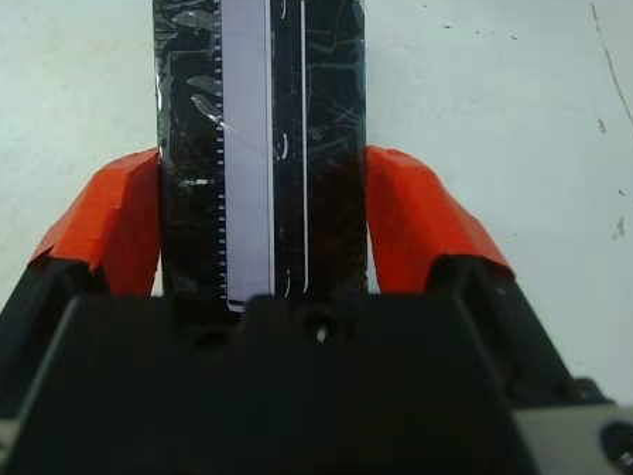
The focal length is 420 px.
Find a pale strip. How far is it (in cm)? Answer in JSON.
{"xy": [250, 132], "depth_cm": 10.9}
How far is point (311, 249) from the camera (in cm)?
11.2
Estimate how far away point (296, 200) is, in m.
0.11
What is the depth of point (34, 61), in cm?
15.1
